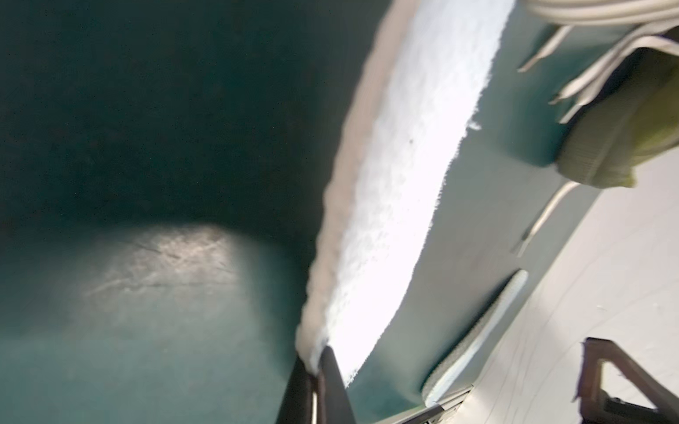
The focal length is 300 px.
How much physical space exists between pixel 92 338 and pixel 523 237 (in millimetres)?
435

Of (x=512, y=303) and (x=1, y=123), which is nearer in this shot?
(x=1, y=123)

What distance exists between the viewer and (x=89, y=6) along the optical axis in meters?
0.056

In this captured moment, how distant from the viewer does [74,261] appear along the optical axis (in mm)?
75

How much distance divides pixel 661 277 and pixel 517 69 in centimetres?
68.0

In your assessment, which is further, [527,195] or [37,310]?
[527,195]

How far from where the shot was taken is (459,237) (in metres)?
0.252

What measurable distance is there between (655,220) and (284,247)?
0.818 metres

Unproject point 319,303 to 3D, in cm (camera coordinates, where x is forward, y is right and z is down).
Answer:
(8.1, -0.6, 2.3)

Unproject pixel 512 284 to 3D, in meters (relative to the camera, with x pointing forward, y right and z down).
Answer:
(0.460, 0.248, 0.098)

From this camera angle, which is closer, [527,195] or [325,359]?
[325,359]

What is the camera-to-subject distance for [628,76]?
0.340m

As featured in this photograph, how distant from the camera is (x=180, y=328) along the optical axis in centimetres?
10.9

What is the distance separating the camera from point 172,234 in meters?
0.090

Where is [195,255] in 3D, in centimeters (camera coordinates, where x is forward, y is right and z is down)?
(10.0, -5.1, 1.4)

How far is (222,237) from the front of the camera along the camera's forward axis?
0.104 metres

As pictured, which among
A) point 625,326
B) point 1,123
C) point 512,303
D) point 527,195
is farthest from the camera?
point 625,326

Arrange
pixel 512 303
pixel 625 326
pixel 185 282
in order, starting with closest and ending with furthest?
pixel 185 282 → pixel 512 303 → pixel 625 326

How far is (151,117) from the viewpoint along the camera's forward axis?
73 mm

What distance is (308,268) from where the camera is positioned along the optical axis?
0.470 ft

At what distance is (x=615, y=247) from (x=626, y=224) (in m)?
0.048

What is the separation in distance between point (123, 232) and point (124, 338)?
0.132 ft

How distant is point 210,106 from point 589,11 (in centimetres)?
15.9
